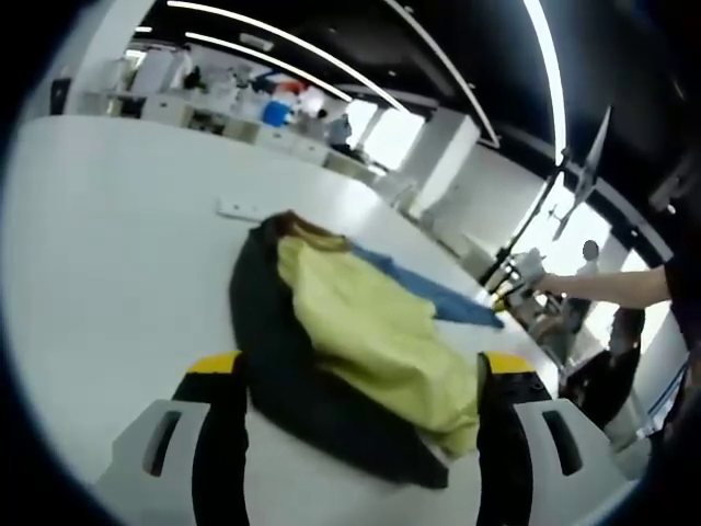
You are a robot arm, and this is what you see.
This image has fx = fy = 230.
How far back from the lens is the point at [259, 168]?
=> 539 mm
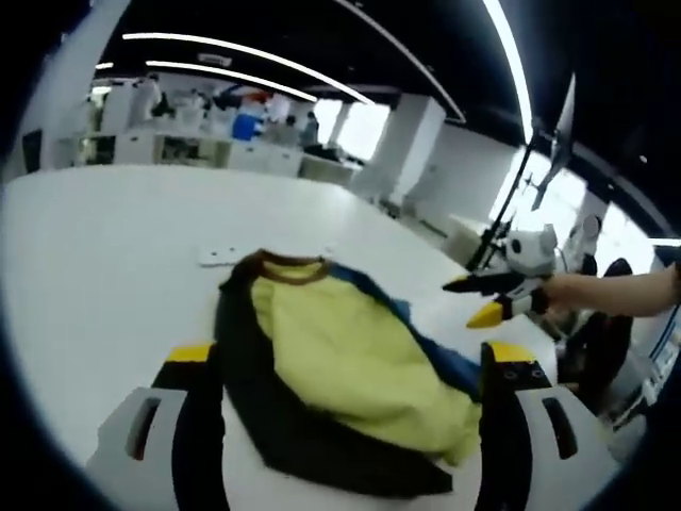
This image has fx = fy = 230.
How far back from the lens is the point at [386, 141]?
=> 4166 mm
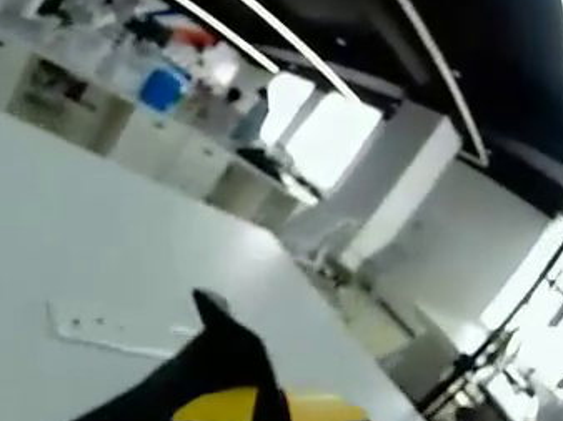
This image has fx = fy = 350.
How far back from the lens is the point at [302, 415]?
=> 89 mm
